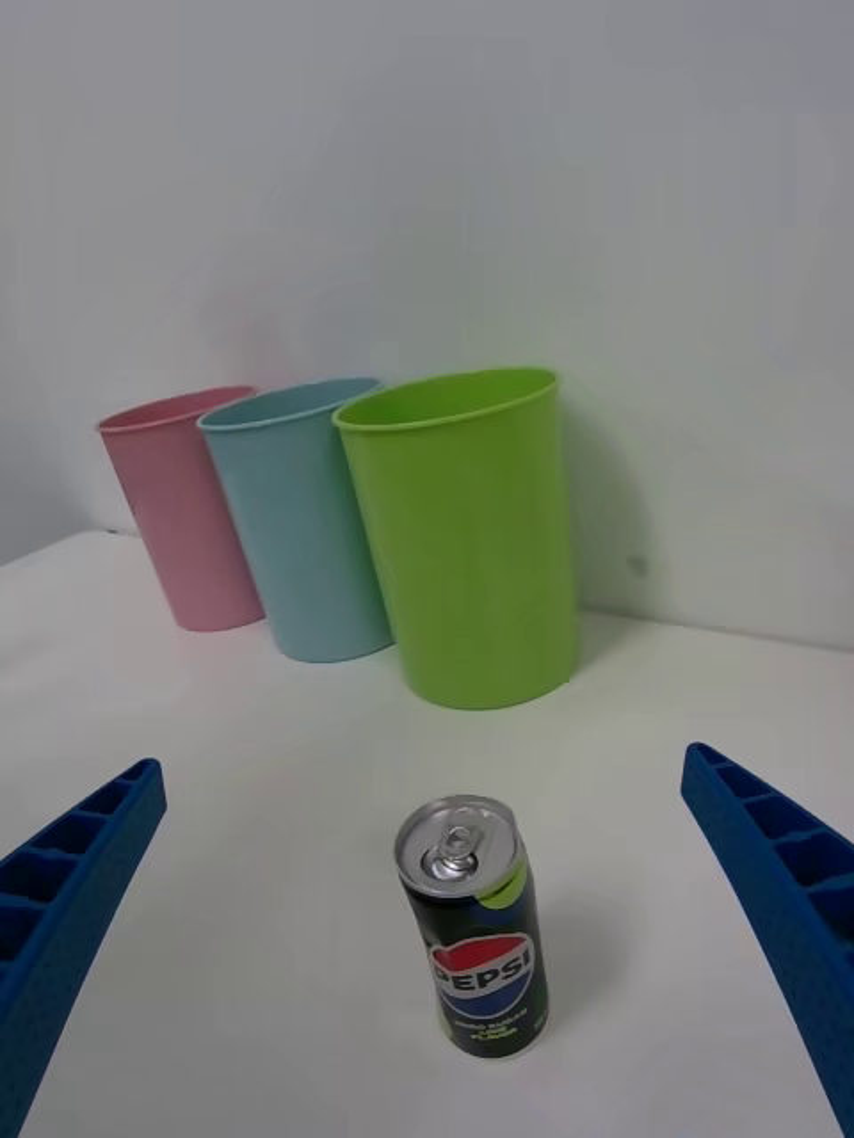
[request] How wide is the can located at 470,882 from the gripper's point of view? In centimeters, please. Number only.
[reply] 4.6
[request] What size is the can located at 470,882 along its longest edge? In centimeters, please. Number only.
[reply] 11.1
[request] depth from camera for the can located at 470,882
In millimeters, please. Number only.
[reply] 261
